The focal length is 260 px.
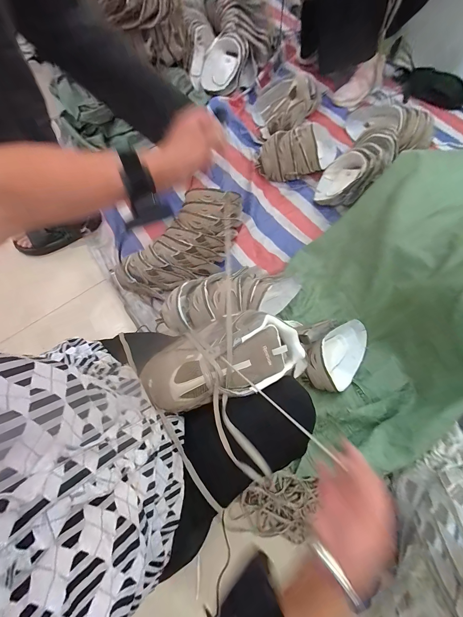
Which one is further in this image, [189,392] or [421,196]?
[421,196]

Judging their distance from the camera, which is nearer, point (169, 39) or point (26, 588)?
point (26, 588)

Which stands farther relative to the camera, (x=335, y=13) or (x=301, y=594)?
(x=335, y=13)

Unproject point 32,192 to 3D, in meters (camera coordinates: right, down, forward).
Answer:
(-0.206, -0.120, 0.266)

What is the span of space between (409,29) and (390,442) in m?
1.746

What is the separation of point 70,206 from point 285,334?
343 mm

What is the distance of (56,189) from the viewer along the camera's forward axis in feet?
0.922

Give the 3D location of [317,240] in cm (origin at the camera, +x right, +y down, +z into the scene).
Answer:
(30.1, -23.6, 89.1)

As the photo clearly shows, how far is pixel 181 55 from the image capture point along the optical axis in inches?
43.27

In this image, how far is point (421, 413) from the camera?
0.587 m

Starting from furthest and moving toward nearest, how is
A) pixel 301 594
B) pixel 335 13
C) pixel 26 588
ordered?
pixel 335 13 → pixel 301 594 → pixel 26 588

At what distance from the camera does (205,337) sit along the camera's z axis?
42.0 cm

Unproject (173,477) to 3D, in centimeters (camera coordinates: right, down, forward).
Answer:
(-8.0, 23.4, 35.3)

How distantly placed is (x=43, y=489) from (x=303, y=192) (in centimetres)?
114.6

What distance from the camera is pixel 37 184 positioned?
26.7cm

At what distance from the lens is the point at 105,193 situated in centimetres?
31.8

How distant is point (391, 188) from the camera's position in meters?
0.771

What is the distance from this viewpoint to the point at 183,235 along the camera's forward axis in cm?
77.4

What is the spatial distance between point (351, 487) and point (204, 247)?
0.698 meters

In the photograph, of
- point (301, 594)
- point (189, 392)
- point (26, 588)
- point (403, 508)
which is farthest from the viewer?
point (403, 508)

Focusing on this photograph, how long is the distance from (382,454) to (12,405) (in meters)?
0.699

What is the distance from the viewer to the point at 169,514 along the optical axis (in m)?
0.332

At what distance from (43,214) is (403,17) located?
5.105 ft
